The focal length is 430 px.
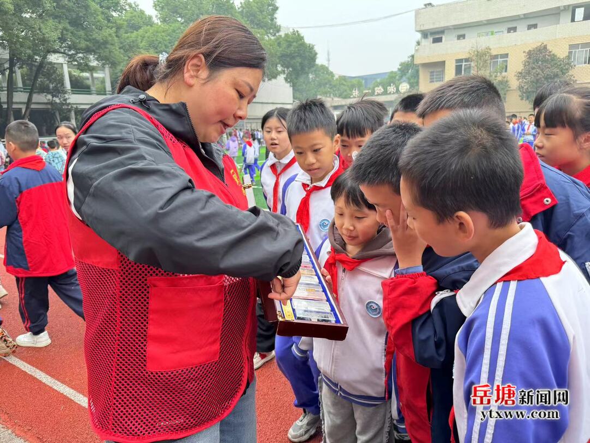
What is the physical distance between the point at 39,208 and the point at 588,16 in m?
41.6

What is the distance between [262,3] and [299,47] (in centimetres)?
1014

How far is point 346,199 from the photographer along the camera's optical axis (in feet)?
6.08

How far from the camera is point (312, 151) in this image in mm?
2879

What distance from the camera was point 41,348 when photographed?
397cm

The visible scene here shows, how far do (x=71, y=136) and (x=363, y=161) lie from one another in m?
6.87

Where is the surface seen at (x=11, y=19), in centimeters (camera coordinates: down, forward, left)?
(-1017, 2148, 1434)

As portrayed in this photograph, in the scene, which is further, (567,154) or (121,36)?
(121,36)

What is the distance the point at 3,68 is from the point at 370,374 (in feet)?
102

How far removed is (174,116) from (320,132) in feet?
5.50

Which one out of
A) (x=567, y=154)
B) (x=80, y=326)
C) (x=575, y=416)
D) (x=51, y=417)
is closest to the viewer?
(x=575, y=416)

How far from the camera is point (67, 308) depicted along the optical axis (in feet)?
16.1

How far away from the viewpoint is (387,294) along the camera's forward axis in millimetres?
1396

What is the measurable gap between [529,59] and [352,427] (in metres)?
39.6

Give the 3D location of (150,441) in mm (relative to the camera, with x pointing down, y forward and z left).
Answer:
(621, 1205, 409)

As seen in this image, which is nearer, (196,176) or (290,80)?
(196,176)

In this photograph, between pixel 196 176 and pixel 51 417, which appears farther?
pixel 51 417

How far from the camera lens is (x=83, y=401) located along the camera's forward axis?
10.2 feet

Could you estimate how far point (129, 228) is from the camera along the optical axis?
0.92 meters

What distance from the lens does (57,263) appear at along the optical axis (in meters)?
3.95

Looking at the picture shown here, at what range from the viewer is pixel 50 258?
3921 mm

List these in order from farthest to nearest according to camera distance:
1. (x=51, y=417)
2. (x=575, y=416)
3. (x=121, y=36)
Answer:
1. (x=121, y=36)
2. (x=51, y=417)
3. (x=575, y=416)

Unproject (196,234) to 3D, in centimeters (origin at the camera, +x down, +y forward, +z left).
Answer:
(3, 93, 22)
